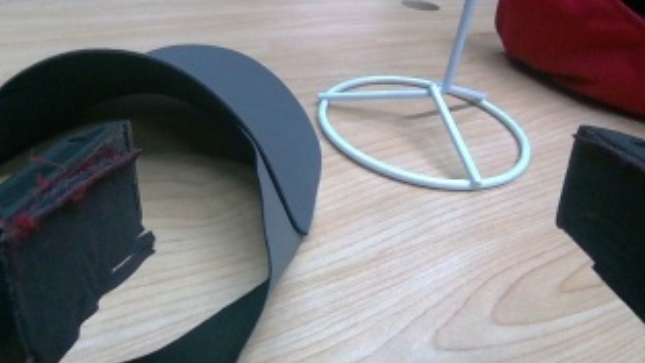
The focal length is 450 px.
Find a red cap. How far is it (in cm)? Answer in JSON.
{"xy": [615, 52], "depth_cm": 32.4}
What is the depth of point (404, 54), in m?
0.411
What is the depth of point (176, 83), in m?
0.190
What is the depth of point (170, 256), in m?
0.183
